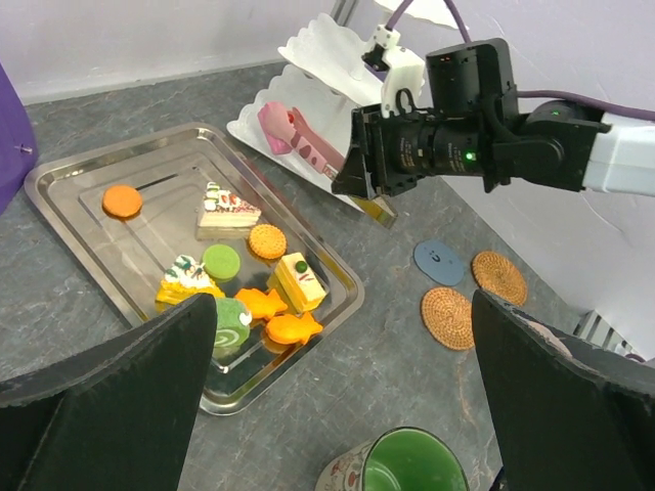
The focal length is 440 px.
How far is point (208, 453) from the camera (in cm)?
40.4
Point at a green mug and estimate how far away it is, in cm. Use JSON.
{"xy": [402, 462], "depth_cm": 42.2}
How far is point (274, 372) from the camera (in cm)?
46.9
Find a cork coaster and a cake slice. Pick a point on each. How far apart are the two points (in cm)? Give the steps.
Cork coaster: at (444, 302), depth ≈ 63.6 cm
Cake slice: at (227, 212), depth ≈ 53.2 cm
Gap in the image plane ≈ 30.8 cm
Depth gap = 63.6 − 53.2 = 10.4 cm
Straight-line distance = √(gap in the image plane² + depth gap²) = √(30.8² + 10.4²) = 32.5 cm
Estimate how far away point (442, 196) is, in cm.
79.4
